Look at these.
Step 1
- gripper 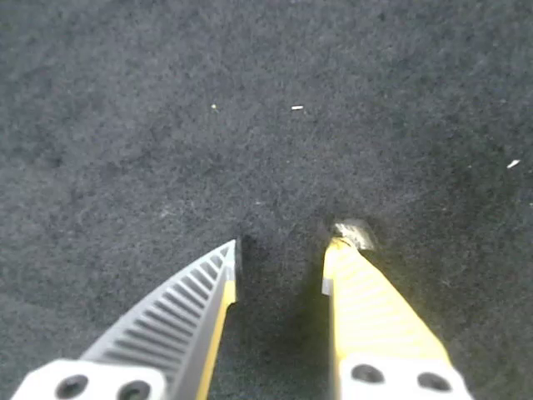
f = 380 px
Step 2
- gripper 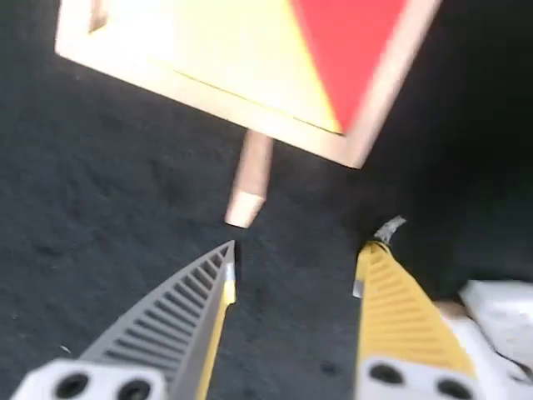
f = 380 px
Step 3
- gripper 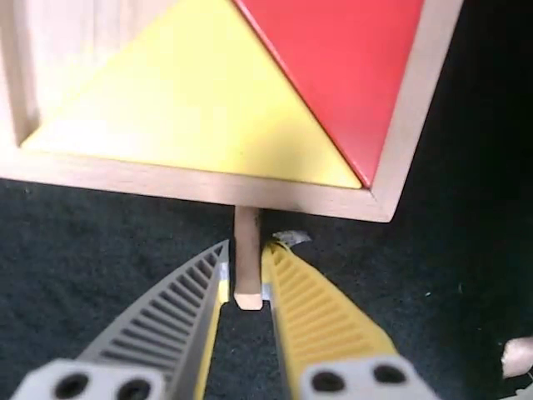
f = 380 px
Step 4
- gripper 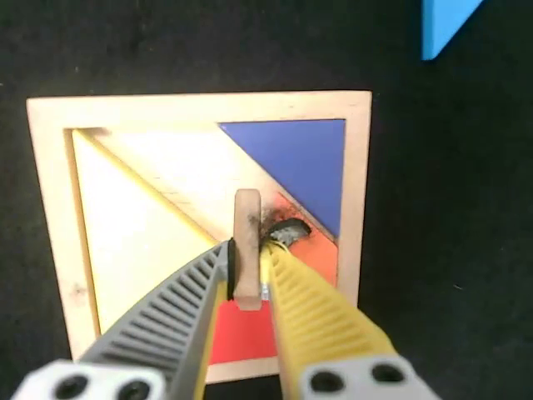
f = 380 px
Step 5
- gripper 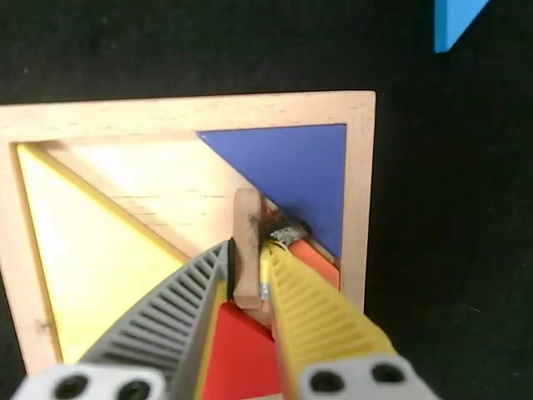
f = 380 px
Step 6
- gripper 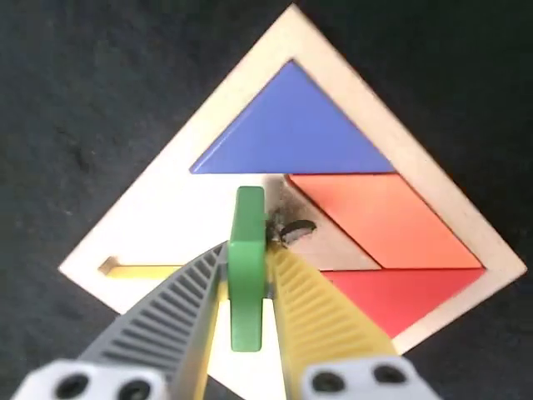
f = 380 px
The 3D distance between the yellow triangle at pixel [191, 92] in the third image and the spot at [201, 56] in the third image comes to 0.4 inches.
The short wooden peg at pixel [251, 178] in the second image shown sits 5.8 inches from the camera.
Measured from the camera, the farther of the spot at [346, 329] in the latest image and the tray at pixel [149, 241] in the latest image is the tray at pixel [149, 241] in the latest image.
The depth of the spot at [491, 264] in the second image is 6.7 inches.
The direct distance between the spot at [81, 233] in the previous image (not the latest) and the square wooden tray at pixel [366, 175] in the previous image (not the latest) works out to 3.8 inches.
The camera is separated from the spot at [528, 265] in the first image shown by 4.9 inches.
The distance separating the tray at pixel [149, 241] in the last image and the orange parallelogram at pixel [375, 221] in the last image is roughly 3.1 inches.
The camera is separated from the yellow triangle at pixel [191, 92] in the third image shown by 4.2 inches.
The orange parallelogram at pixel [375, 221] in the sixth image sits 5.1 inches from the camera.
